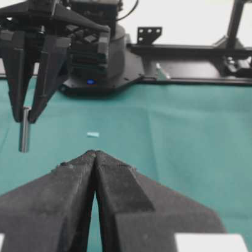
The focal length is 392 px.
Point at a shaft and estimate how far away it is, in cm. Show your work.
Position in the image: (24, 129)
Edges: (23, 152), (26, 107)
Apparent size = √((26 - 23)² + (152 - 107)²) = 45 px
Actual size ≈ 4.1 cm
Depth = focal length · actual size / apparent size = 392 · 4.1 / 45 = 35.7 cm
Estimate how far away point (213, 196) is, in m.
0.51
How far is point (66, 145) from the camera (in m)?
0.59
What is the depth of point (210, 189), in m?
0.52
